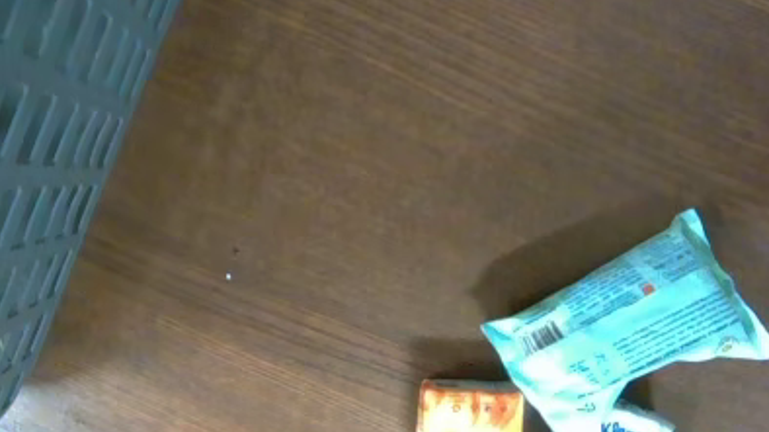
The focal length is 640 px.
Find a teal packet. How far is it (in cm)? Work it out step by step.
Position in the image: (652, 313)
Opposite edges: (527, 398), (732, 282)
Apparent size = sqrt((732 - 527)^2 + (398 - 282)^2) = 236 px
True size: about 11.6 cm
Depth = focal length * true size / apparent size = 640 * 11.6 / 236 = 31.5 cm
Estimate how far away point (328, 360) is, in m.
0.374
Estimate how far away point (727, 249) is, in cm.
34.6
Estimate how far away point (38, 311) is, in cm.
35.0
